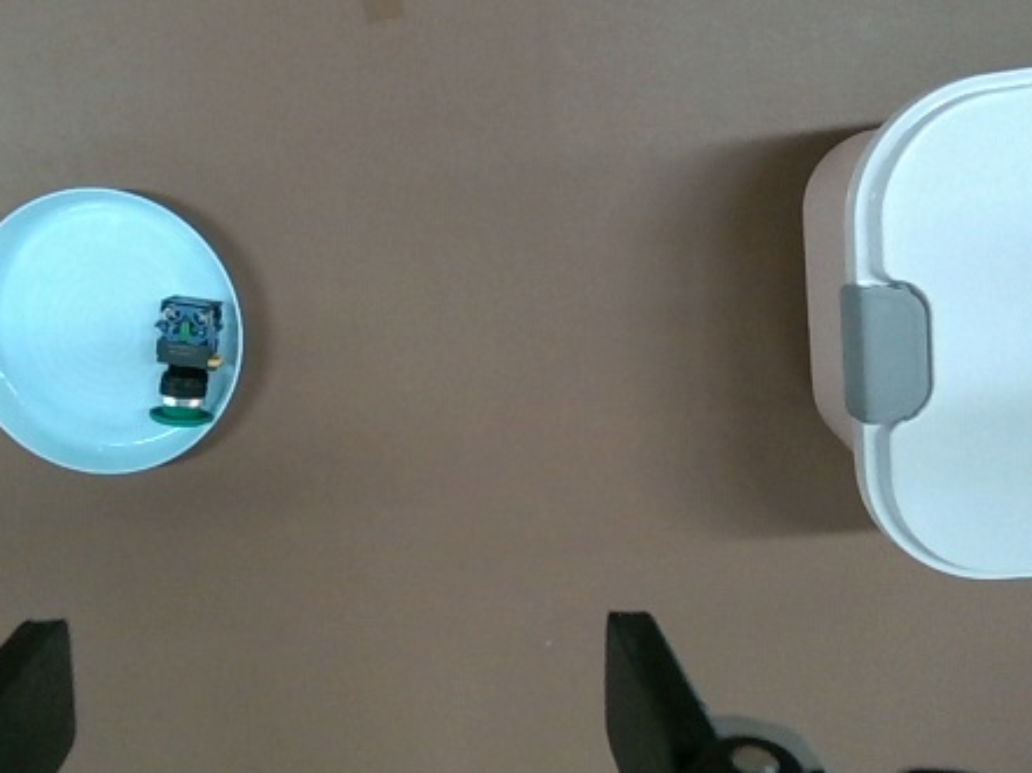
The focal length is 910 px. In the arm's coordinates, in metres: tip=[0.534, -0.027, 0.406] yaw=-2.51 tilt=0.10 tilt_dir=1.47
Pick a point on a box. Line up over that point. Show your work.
Box: at (1002, 328)
Where the gripper would land: (430, 282)
Error right in the image ≈ 0.265 m
Error up in the image ≈ 0.000 m
Image right, in the arm's axes = (cos(yaw), sin(yaw)) = (cos(-2.51), sin(-2.51)) = (-0.807, -0.590)
Image up, in the arm's axes = (-sin(yaw), cos(yaw)) = (0.590, -0.807)
Move = error right × image right + error up × image up = 0.265 × (-0.807, -0.590) + 0.000 × (0.590, -0.807) = (-0.214, -0.156) m
Target = tip + move = (0.534, -0.027) + (-0.214, -0.156) = (0.320, -0.183) m
Length of the move = √((-0.214)² + (-0.156)²) = 0.265 m
Lined up before moving (within 0.02 m)? 0.265 ≥ 0.02, so no
